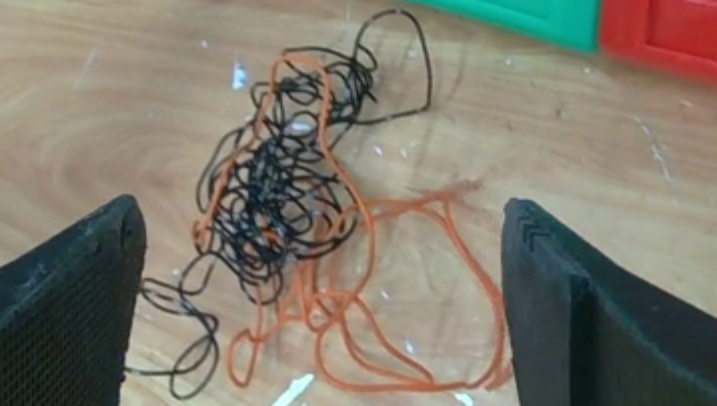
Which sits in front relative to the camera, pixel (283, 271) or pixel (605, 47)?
Pixel (605, 47)
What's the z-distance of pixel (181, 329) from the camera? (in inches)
Roughly 13.8 in
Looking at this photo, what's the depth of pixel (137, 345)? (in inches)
Roughly 14.1 in
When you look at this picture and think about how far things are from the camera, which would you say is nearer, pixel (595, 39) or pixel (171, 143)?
Pixel (595, 39)
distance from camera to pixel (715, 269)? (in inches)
Roughly 10.5 in
